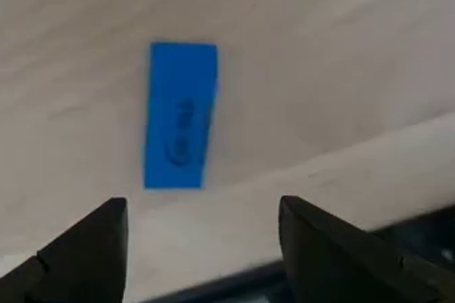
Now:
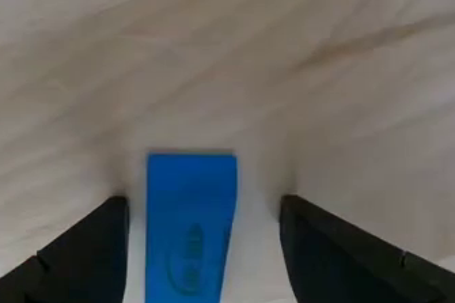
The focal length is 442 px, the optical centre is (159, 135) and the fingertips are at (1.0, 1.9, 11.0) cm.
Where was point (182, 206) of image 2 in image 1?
[176, 87]
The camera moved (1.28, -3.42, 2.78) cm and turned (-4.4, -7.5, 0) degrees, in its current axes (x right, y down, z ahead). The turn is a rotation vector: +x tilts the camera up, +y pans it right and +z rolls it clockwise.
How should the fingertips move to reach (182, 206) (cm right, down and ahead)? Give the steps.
Match in image 1: (176, 87)
Lens distortion: small
Without the rotation = (176, 87) rotated by (4.4, 7.5, 0) degrees = (235, 51)
Shift in y = 51 - 206 = -155 px
Pixels from centre = 51 - 135 = -84 px
Depth = (focal length * move down - pixels from centre * move ahead) / shift = (442 * (-3.42) - (-84) * 2.78) / (-155) = (-1511.64 - (-233.52)) / (-155) = -1278.12 / (-155) = 8.2 cm
Right of the camera = (x - centre x) * depth / focal length = (182 - 159) * 8.2 / 442 = 0.4 cm
Down from the camera = (y - centre y) * depth / focal length = (206 - 135) * 8.2 / 442 = 1.3 cm
From the fingertips = (right, down, depth) - fingertips = (0.4, 1.3, 8.2) - (1.0, 1.9, 11.0) = (-0.6, -0.6, -2.8) cm
Between the fingers? maybe
